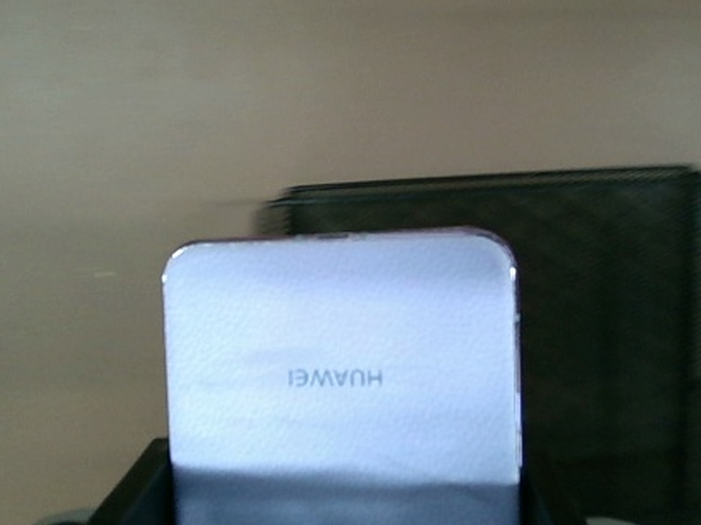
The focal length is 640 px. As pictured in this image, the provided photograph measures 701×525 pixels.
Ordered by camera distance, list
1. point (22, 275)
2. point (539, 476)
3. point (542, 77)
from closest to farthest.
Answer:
point (539, 476) → point (542, 77) → point (22, 275)

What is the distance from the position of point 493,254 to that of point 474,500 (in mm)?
53

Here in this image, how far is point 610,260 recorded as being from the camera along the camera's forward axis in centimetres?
37.3

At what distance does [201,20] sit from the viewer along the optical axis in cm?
35.4

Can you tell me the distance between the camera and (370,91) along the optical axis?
0.36m

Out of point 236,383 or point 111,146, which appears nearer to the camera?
point 236,383

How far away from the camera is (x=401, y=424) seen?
0.14m

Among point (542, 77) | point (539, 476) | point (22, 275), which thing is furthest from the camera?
point (22, 275)

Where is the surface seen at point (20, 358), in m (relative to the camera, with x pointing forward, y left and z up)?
(0.395, 0.194, -0.056)

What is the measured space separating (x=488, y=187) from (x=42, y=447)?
1.019 ft

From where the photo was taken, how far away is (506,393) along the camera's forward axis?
138 mm

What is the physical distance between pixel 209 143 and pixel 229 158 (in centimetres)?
1.4

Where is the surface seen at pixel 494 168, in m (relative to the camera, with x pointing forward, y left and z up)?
(0.366, -0.084, 0.055)

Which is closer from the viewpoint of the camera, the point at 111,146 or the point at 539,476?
the point at 539,476

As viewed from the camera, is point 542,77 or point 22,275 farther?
point 22,275

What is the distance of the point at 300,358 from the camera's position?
145 millimetres

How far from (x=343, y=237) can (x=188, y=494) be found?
0.220ft

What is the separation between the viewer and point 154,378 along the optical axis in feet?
1.30

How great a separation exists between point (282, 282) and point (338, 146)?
0.23 m

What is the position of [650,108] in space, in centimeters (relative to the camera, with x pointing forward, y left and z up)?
(35.7, -17.5, 9.0)

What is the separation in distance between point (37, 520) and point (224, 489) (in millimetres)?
334

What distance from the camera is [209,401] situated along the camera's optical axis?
0.15 meters

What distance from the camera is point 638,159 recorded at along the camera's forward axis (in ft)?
1.19
